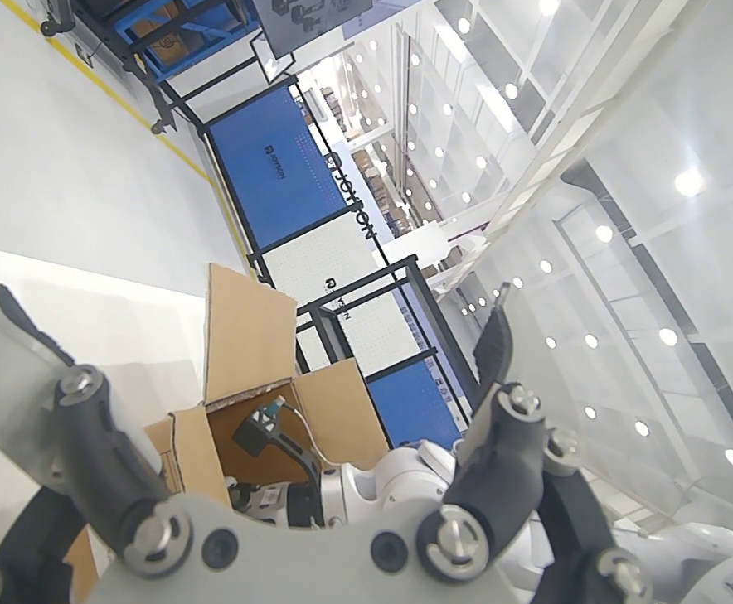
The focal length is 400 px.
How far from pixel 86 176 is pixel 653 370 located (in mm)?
7412

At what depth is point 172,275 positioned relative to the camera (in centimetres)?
203.6

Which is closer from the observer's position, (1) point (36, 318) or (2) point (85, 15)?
(1) point (36, 318)

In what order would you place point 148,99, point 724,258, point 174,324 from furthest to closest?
point 724,258, point 148,99, point 174,324

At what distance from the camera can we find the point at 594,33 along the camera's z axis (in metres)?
4.093

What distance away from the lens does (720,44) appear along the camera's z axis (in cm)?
352.0

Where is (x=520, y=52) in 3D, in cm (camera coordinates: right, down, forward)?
(196.3, -315.3, 501.2)

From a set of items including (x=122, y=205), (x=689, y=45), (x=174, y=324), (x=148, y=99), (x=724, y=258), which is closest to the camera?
(x=174, y=324)

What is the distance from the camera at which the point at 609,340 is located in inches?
273.43

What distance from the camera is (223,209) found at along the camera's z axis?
3.520 metres

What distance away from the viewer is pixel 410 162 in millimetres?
6930

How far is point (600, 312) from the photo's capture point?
6833mm

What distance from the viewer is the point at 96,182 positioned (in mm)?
1638

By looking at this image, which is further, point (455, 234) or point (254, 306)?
point (455, 234)

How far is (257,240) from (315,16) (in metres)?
1.971

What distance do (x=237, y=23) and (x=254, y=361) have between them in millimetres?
3492

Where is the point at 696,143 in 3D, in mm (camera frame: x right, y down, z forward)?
(3397, -1625, 4269)

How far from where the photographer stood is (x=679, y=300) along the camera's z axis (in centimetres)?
539.3

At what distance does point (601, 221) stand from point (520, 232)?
1.568 m

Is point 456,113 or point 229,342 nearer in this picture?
point 229,342

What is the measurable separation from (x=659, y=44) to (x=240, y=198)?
4.486 m

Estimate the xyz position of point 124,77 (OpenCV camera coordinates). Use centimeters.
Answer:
(-166.4, -156.0, 240.3)

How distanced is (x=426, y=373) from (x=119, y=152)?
8.749ft
